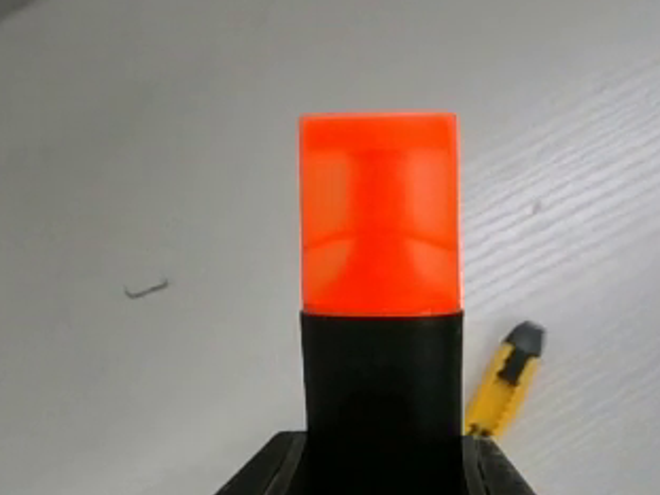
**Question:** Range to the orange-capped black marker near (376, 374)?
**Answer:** 13.1 cm.

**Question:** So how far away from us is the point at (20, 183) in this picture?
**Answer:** 32.7 cm.

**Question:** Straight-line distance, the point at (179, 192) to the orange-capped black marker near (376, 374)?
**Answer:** 20.4 cm.

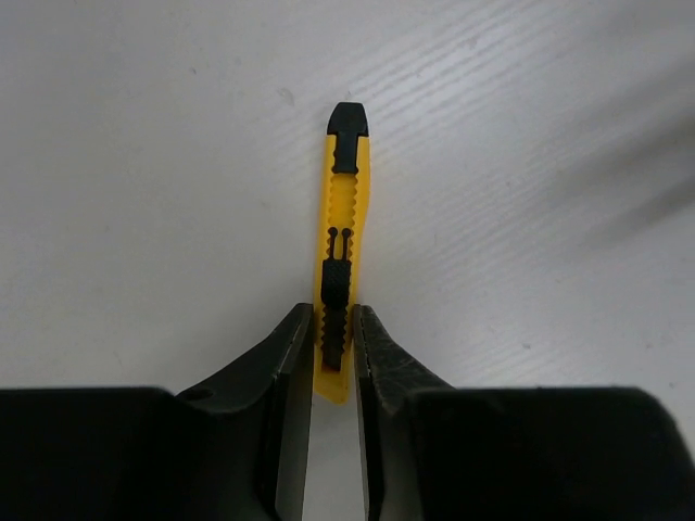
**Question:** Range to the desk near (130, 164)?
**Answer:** 14.5 cm.

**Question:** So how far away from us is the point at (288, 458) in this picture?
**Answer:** 7.9 cm.

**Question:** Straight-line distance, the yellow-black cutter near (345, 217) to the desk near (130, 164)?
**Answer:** 7.6 cm.

